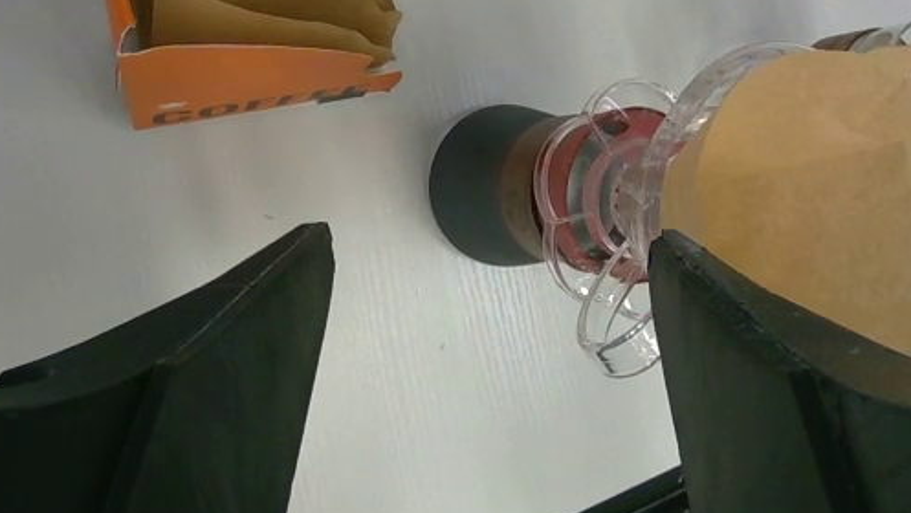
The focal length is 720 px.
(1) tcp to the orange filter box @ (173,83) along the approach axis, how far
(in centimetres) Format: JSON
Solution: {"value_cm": 10.5}
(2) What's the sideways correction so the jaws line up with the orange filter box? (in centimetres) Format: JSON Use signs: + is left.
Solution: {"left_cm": 11.5}
